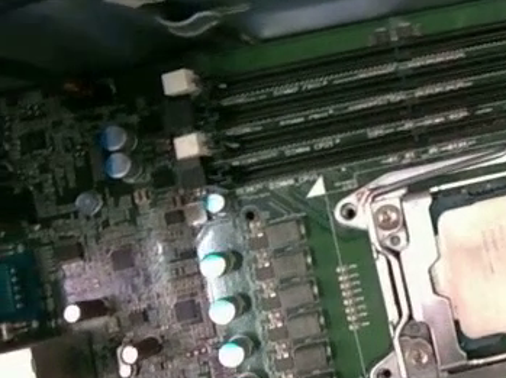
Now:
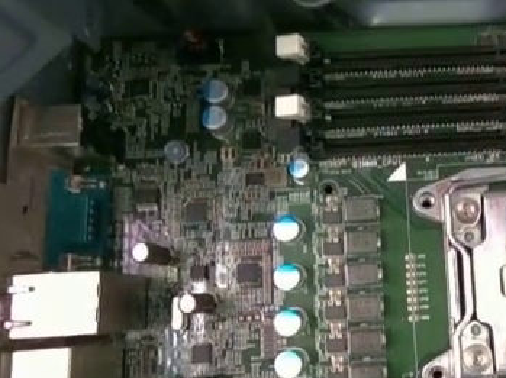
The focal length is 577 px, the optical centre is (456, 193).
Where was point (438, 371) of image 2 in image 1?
[386, 372]
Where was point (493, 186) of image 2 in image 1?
[411, 187]
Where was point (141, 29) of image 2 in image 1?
[22, 83]
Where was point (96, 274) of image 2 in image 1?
[27, 351]
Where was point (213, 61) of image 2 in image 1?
[107, 102]
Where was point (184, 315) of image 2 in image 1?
[130, 364]
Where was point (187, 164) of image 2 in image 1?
[103, 213]
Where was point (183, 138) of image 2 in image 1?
[93, 187]
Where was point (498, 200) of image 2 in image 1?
[417, 202]
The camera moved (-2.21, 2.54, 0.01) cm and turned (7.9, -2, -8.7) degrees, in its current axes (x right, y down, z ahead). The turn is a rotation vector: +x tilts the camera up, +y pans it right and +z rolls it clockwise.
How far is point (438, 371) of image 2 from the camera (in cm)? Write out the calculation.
In image 1: (386, 372)
Lens distortion: small
Corrected for the turn = (386, 372) rotated by (-7.9, 2, 8.7) degrees = (369, 450)
Parallax in y = 450 - 371 = 79 px
Pixels from centre = 450 - 193 = 257 px
Depth = (focal length * move down - pixels from centre * move ahead) / parallax = (577 * 2.54 - 257 * 0.01) / 79 = (1465.58 - 2.57) / 79 = 1463.01 / 79 = 18.5 cm
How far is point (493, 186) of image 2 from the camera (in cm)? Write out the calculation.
In image 1: (411, 187)
Lens distortion: small
Corrected for the turn = (411, 187) rotated by (-7.9, 2, 8.7) degrees = (426, 261)
Parallax in y = 261 - 186 = 75 px
Pixels from centre = 261 - 193 = 68 px
Depth = (focal length * move down - pixels from centre * move ahead) / parallax = (577 * 2.54 - 68 * 0.01) / 75 = (1465.58 - 0.68) / 75 = 1464.9 / 75 = 19.5 cm
